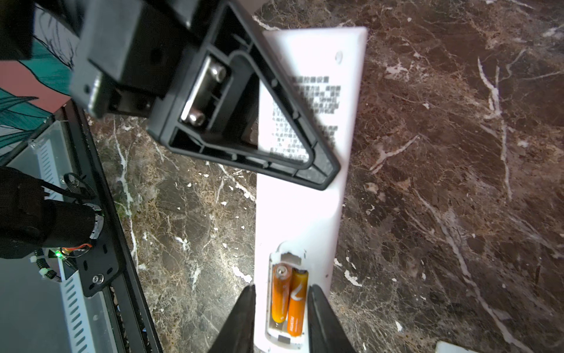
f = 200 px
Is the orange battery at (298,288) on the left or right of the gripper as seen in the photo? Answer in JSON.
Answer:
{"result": "right"}
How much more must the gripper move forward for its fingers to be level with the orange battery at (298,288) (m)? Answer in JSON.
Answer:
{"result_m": 0.015}
